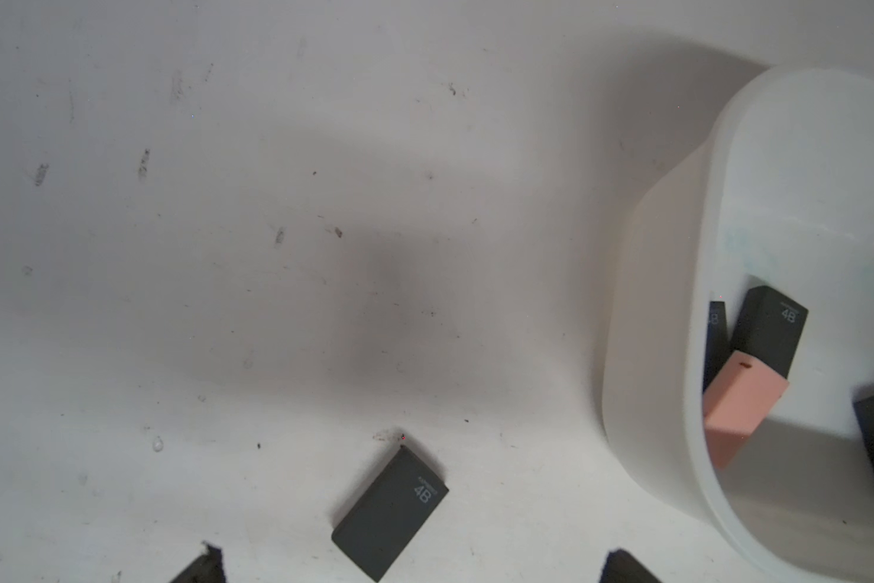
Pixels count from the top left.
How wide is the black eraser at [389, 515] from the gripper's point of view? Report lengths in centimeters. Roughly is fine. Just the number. 3
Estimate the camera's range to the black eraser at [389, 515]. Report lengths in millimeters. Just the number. 158
